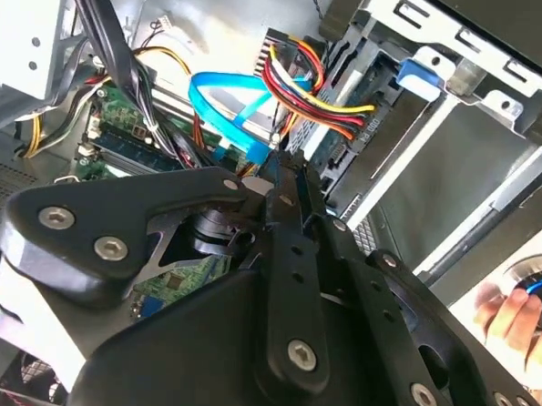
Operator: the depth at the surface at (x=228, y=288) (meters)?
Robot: 0.078 meters or so.
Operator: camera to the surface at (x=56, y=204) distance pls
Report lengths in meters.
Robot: I'd say 0.072 meters.
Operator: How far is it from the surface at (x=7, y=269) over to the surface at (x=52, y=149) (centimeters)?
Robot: Straight line: 31.5 centimeters.
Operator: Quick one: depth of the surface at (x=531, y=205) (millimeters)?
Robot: Roughly 153 millimeters from the viewpoint.
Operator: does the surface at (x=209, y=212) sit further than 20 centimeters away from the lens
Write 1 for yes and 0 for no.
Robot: 0
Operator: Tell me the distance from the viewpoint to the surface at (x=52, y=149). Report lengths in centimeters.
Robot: About 33.4 centimeters.
